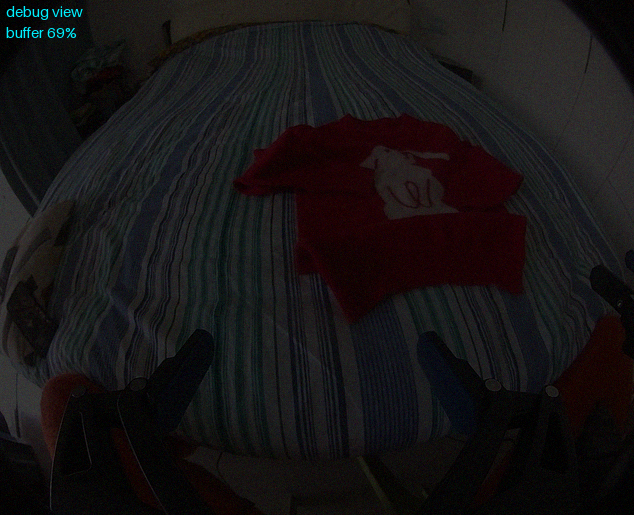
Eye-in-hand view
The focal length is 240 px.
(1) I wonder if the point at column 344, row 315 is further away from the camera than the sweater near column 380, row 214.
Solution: No.
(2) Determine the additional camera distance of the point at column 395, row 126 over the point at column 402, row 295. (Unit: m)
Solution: ~0.189 m.
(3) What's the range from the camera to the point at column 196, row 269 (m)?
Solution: ~0.272 m.
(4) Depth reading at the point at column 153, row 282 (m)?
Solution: ~0.265 m.
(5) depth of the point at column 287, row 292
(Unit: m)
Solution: ~0.255 m.
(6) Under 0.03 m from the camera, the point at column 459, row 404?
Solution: No.
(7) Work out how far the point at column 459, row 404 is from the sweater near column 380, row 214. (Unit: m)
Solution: ~0.267 m.
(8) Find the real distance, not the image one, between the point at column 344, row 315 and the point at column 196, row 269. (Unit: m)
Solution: ~0.180 m.
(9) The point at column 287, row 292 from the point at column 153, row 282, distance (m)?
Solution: ~0.176 m.
